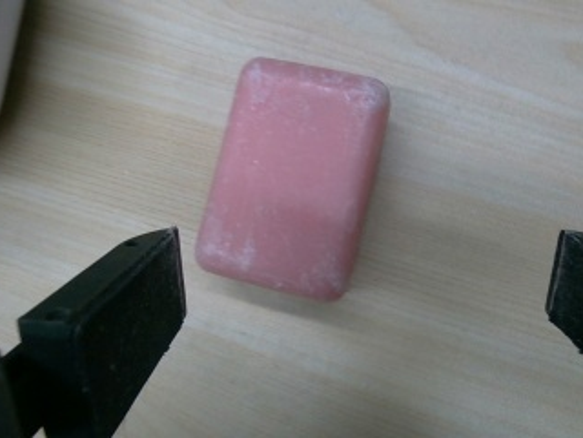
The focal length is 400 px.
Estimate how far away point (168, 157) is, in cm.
16.8
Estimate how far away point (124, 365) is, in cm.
6.9
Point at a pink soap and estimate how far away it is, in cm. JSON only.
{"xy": [296, 179], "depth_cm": 13.0}
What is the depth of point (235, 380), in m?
0.158
